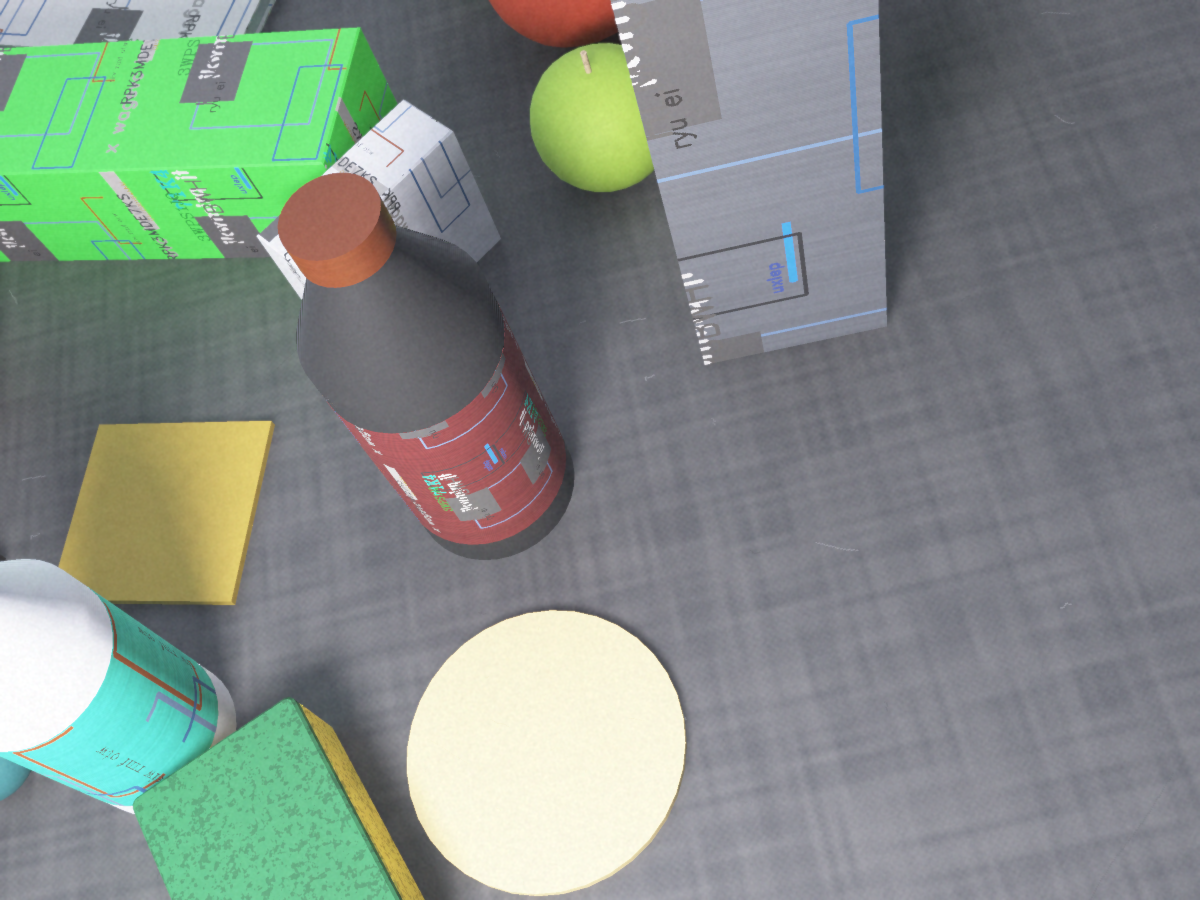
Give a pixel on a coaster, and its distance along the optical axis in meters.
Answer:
[546, 753], 0.459 meters

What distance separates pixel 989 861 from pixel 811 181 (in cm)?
22.2

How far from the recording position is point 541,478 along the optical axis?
18.73 inches

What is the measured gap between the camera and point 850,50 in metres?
0.384

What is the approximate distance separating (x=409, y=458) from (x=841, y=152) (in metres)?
0.168

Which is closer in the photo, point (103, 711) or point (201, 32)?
point (103, 711)

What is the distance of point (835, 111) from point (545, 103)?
0.165 m

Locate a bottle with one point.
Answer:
(424, 371)

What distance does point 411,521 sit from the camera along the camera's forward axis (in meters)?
0.517

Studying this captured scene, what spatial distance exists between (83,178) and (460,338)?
24.8 cm

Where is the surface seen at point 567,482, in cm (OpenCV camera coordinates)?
(-1.2, 1.2, 50.1)

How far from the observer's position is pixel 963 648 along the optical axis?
17.76 inches

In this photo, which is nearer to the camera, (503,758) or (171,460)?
(503,758)

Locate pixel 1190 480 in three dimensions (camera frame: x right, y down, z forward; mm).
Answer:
(204, 11, 462)

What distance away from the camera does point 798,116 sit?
405mm

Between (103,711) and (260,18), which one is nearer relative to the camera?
(103,711)

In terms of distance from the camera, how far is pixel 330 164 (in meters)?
0.533

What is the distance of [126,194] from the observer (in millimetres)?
563

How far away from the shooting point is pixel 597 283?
55.1 cm
